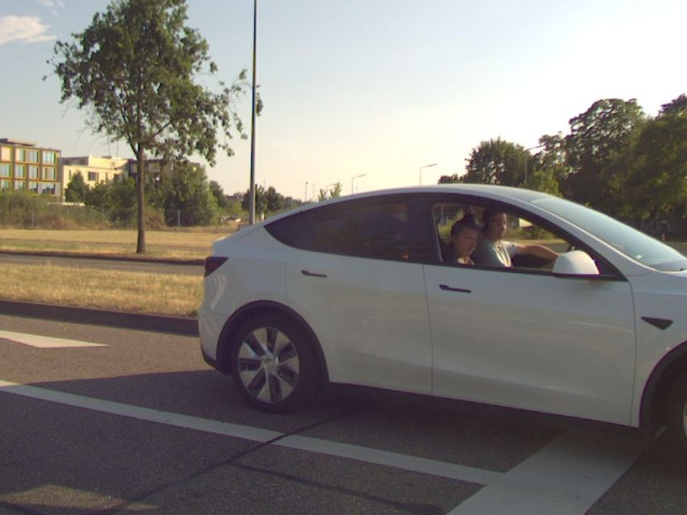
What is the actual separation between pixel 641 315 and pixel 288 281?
2259mm

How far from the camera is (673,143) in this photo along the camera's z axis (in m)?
81.5

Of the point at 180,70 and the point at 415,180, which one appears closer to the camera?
the point at 415,180

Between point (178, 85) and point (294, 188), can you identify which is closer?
point (294, 188)

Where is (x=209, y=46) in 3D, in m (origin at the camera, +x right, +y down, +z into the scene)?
(-5.12, -7.82, 29.88)

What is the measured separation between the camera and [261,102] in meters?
29.6

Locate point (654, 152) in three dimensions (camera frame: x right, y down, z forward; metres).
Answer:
(29.87, -10.06, 82.04)

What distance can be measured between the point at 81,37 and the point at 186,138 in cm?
600

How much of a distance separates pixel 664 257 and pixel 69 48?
25.6m

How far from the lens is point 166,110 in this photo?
1231 inches

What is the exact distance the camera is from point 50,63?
28387 millimetres

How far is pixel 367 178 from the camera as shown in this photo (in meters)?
5.71

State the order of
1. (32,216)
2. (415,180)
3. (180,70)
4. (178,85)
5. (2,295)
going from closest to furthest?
(415,180), (2,295), (178,85), (180,70), (32,216)

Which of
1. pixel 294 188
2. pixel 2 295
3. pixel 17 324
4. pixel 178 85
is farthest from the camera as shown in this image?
pixel 178 85

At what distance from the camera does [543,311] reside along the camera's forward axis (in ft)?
15.8

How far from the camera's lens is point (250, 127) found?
89.4 ft

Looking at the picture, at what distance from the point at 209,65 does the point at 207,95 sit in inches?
107

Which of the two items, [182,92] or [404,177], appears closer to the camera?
[404,177]

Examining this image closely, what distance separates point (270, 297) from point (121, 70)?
2650 centimetres

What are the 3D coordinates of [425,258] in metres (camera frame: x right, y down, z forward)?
(0.50, 0.00, 5.25)

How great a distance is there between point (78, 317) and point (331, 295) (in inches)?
218

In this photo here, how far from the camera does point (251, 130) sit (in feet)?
89.7

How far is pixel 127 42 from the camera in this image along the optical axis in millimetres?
26651
